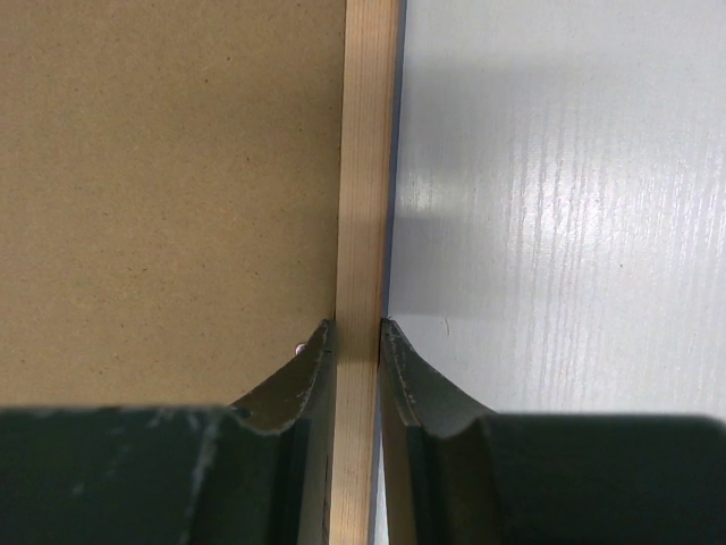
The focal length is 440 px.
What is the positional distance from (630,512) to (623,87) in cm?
13.3

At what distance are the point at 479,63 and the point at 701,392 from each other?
12.7 cm

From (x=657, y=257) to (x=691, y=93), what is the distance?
47 mm

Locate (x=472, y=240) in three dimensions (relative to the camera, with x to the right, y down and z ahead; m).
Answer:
(0.035, -0.013, 0.145)

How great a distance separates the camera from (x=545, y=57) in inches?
5.09

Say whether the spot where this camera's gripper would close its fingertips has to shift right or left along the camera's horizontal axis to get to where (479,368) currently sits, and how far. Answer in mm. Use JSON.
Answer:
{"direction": "right", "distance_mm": 41}

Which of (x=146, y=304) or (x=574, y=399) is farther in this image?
(x=146, y=304)

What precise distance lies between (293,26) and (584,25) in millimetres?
88

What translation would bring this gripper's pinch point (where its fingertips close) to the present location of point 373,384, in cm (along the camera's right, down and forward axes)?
(0.5, 1.9, 0.3)

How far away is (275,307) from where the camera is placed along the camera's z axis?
0.16 m

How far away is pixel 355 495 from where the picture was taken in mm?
161

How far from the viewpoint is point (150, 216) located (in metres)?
0.17

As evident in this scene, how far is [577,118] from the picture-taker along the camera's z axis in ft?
0.43

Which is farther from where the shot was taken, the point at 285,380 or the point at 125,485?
the point at 285,380

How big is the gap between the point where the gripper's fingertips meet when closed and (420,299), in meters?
0.02

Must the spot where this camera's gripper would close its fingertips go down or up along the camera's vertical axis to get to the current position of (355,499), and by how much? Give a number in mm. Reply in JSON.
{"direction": "down", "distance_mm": 63}

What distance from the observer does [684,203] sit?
0.426ft

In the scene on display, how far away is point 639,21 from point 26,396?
26.8 centimetres

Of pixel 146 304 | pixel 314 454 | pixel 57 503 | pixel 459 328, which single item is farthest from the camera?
pixel 146 304

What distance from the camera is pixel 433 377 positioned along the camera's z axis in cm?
9.5

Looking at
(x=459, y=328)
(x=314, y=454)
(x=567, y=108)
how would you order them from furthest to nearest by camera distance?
(x=459, y=328)
(x=567, y=108)
(x=314, y=454)

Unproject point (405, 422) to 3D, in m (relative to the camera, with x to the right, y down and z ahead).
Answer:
(0.006, 0.022, 0.068)

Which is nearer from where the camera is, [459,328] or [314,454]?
[314,454]

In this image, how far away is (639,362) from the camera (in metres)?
0.14

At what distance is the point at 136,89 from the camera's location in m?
0.16

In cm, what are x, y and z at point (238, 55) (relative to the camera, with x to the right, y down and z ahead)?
(-4.2, -7.5, 14.8)
